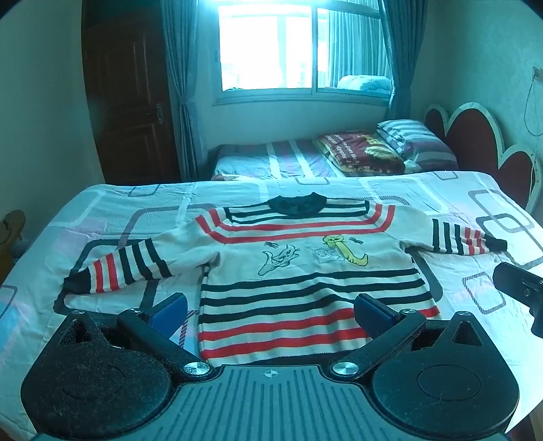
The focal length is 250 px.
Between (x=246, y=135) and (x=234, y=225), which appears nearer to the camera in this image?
(x=234, y=225)

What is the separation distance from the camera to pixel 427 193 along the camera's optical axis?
29.87 inches

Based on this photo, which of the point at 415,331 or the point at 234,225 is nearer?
the point at 415,331

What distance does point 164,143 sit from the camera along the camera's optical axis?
2012 mm

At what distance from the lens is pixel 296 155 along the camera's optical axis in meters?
1.827

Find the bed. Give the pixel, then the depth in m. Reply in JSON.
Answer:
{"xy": [458, 204], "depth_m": 0.697}

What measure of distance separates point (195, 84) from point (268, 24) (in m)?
0.865

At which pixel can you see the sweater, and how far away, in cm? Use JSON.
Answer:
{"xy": [305, 267], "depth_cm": 51.0}

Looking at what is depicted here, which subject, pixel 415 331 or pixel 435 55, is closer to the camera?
pixel 415 331

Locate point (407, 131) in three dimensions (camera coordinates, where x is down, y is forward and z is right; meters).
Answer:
(-0.806, 1.663, 1.063)

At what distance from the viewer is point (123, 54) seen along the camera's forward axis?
1474mm

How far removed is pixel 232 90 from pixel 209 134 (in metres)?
0.444

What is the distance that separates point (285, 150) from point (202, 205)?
1401mm

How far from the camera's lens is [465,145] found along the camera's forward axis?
152.0 centimetres

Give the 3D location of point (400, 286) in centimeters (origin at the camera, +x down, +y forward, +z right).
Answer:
(10.4, 45.0, 25.6)

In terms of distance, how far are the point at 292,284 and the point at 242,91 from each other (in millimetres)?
1937

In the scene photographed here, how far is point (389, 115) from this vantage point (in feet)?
6.589

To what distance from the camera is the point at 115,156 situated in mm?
1993

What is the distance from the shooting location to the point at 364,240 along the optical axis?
57.1 cm
